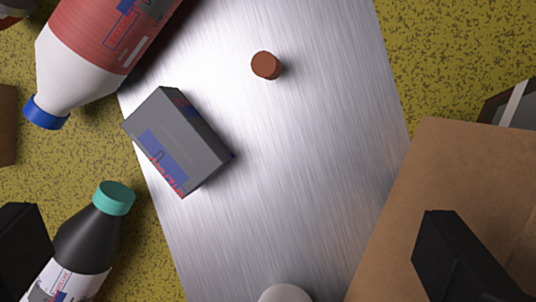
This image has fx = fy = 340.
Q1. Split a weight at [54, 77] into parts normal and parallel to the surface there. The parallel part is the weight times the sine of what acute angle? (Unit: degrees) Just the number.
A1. 31

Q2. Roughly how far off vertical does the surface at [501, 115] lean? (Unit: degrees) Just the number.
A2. 0

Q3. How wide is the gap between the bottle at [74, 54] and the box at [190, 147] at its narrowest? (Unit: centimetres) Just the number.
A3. 2.4

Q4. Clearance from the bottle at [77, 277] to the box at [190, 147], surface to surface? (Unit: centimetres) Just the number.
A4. 3.9

